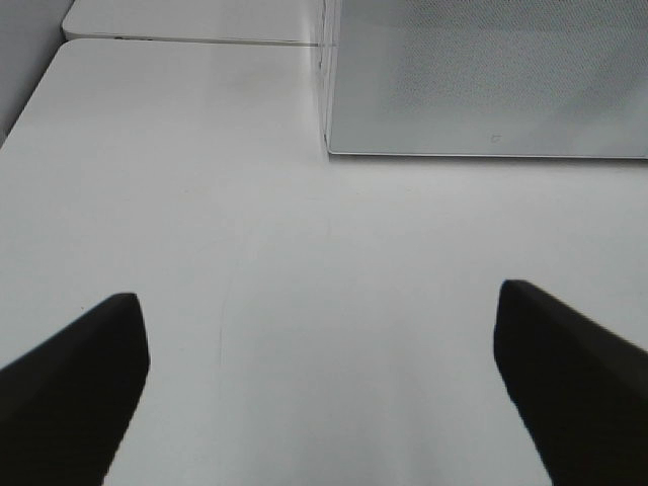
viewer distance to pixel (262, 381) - 0.372 m
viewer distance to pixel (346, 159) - 0.542 m
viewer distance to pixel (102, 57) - 0.658 m
